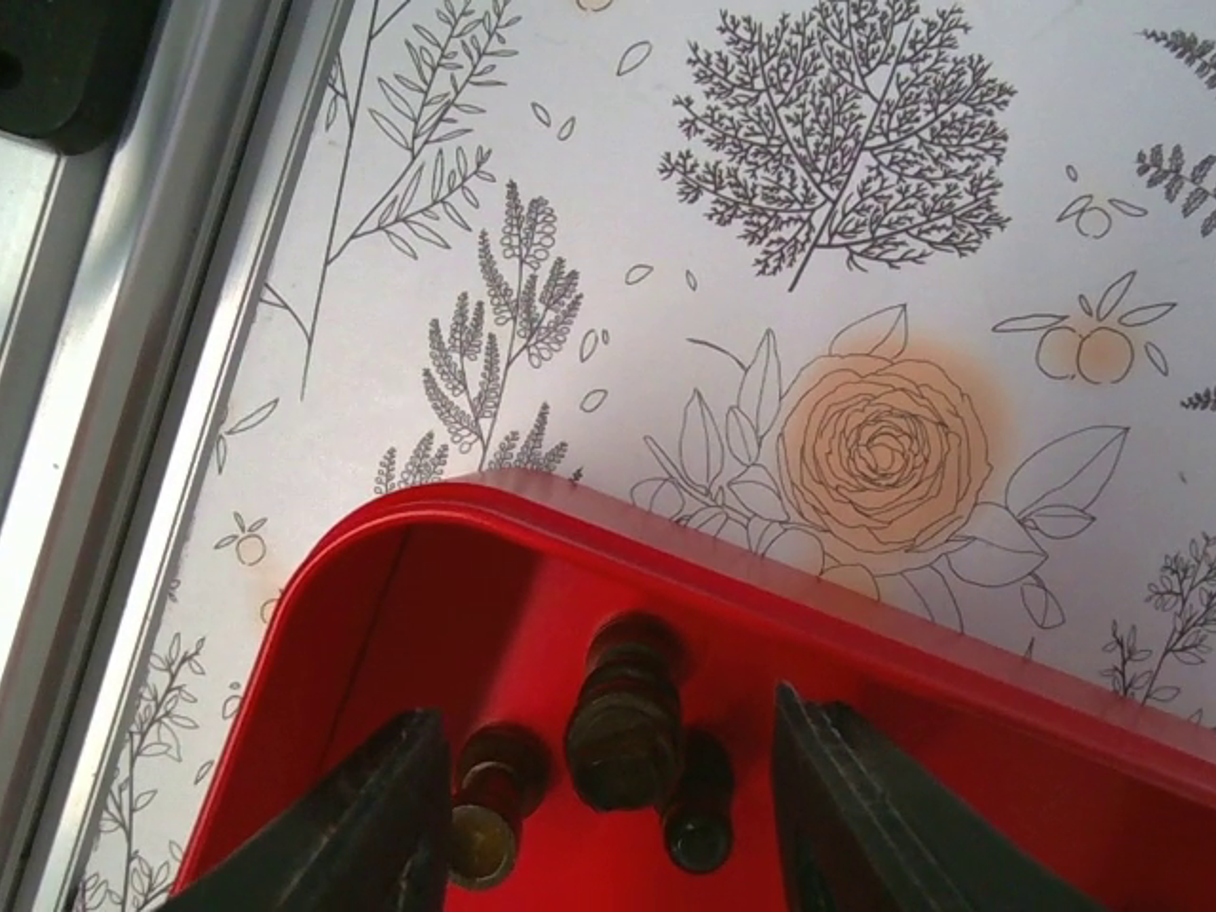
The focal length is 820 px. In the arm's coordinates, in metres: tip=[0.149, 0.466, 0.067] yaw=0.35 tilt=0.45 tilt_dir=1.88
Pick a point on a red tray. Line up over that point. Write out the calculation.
Red tray: pixel (455, 593)
Going straight down, the gripper lands at: (627, 726)
Offset right in the picture: about -0.031 m
Offset up in the picture: about 0.011 m
Picture right, in the arm's axes = (cos(yaw), sin(yaw)) = (cos(0.35), sin(0.35)) = (0.939, 0.343)
Picture up, in the arm's axes = (-sin(yaw), cos(yaw)) = (-0.343, 0.939)
Move = offset right * picture right + offset up * picture up = -0.031 * (0.939, 0.343) + 0.011 * (-0.343, 0.939) = (-0.033, 0.000) m
Target = tip + move = (0.149, 0.466) + (-0.033, 0.000) = (0.116, 0.466) m
Distance to move = sqrt((-0.033)^2 + 0.000^2) = 0.033 m
Lined up before moving (within 0.02 m)? 0.033 >= 0.02, so no
